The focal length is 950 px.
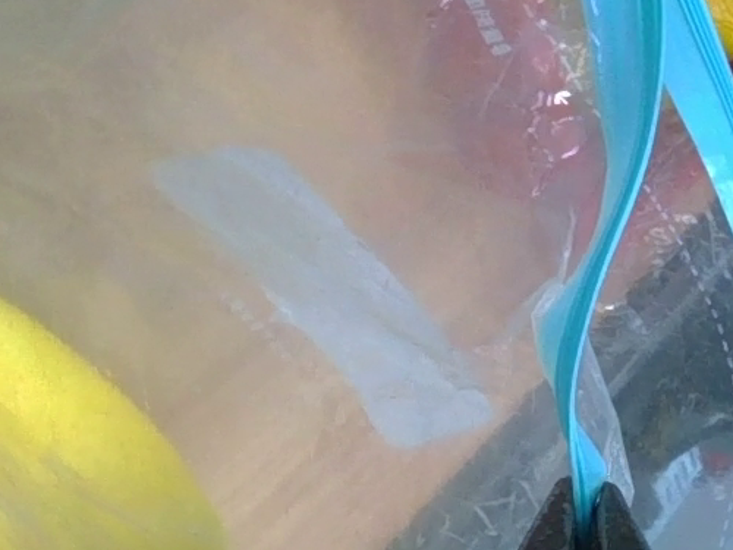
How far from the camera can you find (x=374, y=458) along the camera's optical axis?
1.374 ft

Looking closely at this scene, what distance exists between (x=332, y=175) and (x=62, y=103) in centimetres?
9.9

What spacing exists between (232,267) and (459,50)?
130mm

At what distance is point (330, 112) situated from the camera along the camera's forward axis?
37.6 centimetres

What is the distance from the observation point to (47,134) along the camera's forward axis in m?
0.317

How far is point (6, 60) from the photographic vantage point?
308mm

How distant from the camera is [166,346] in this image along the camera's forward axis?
35.0cm

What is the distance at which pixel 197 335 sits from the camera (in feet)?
1.170

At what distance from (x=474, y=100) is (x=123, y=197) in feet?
0.497

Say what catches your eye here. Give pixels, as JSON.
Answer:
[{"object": "strip", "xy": [609, 219]}]

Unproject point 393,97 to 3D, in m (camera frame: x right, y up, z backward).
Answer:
(0.013, 0.069, -0.390)

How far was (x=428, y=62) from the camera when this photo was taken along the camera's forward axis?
396mm

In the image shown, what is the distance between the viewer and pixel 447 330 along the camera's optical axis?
428 millimetres

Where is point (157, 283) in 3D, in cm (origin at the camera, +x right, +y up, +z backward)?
(-6.7, -0.4, -34.5)
